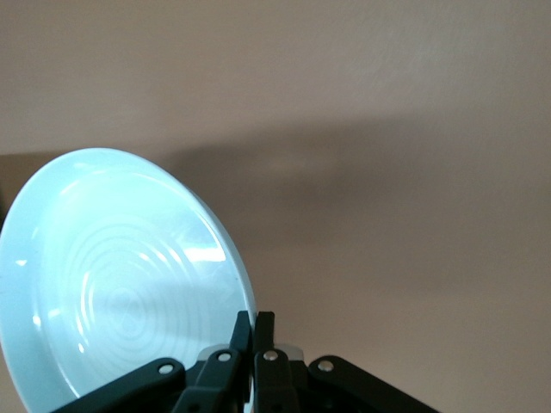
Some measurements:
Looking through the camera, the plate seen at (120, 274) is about 19.5 centimeters away.
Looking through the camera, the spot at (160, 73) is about 34.7 centimeters away.
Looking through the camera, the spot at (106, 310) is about 20.0 centimeters away.
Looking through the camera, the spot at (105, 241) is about 19.4 centimeters away.
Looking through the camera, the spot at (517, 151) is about 30.5 centimeters away.
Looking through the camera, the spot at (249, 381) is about 13.0 centimeters away.
